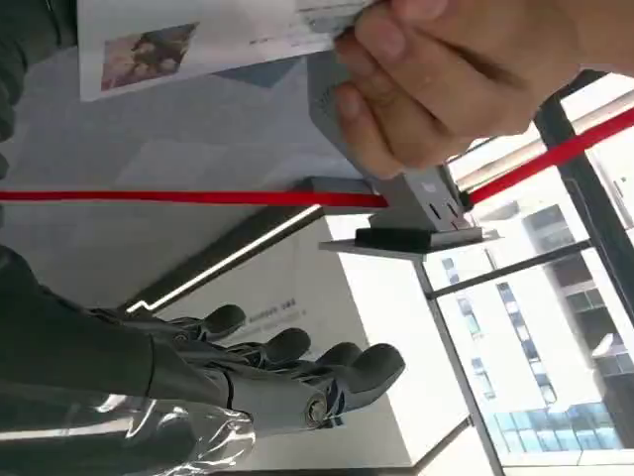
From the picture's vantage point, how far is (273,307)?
11.175 ft

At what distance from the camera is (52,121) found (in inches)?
66.58

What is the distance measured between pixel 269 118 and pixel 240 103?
26.2cm

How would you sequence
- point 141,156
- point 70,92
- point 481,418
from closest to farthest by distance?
1. point 70,92
2. point 141,156
3. point 481,418

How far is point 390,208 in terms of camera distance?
3.689 ft

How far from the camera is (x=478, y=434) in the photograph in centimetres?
342.7

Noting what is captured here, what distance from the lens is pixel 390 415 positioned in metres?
2.90

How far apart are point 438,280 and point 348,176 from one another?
46.71 inches

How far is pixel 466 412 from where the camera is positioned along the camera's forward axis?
135.11 inches

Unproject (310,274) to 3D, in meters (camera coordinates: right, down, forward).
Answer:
(-0.054, 0.274, 3.260)

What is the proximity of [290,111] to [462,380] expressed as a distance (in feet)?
8.41

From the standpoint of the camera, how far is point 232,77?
1.84m

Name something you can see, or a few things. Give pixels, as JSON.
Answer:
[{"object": "white card", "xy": [199, 41]}]

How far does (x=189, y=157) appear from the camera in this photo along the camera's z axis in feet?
7.80

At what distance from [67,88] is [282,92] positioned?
94.7 centimetres

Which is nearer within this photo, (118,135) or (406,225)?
(406,225)

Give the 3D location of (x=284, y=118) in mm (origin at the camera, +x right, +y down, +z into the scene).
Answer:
(-180, -654, 2347)

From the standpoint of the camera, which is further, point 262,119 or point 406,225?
point 262,119
